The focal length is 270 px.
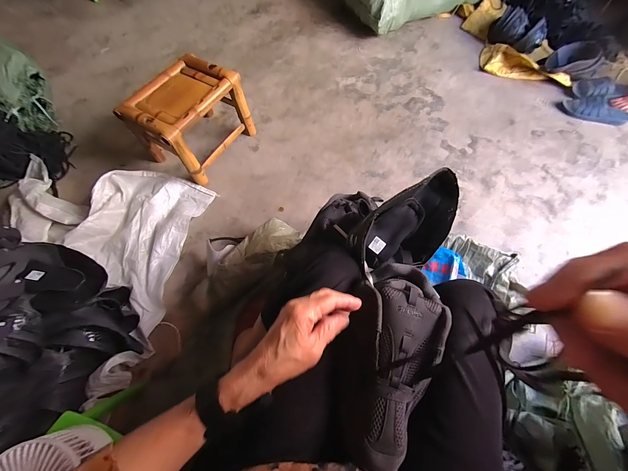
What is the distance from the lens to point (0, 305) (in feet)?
1.759

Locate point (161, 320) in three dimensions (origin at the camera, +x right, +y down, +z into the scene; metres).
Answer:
(-0.466, 0.258, 0.818)

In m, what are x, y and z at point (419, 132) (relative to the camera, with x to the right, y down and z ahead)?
(0.448, -0.439, 1.138)

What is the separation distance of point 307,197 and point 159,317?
2.080 feet

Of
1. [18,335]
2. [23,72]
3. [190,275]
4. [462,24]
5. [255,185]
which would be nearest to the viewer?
[18,335]

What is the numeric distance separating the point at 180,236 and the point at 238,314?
0.363 metres

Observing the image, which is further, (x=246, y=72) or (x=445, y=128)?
(x=246, y=72)

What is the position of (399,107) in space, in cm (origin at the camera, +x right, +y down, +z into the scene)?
(39.0, -58.5, 122.1)

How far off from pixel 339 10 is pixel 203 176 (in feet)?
4.705

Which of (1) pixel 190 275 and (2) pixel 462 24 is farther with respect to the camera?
(2) pixel 462 24

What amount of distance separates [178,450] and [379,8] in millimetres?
1768

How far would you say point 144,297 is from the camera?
2.807ft

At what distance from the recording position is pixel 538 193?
0.981 metres

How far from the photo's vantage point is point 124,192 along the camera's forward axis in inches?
40.51

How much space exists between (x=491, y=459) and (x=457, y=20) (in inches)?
79.70

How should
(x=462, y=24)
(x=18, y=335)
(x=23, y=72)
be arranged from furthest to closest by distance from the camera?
1. (x=462, y=24)
2. (x=23, y=72)
3. (x=18, y=335)

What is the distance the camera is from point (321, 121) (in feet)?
3.951

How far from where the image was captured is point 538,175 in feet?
3.313

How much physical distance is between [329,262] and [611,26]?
211.7cm

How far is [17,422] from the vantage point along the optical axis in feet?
1.838

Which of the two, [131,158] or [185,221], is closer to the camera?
[185,221]

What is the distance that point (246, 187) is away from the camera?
3.464ft

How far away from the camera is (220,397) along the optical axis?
10.25 inches
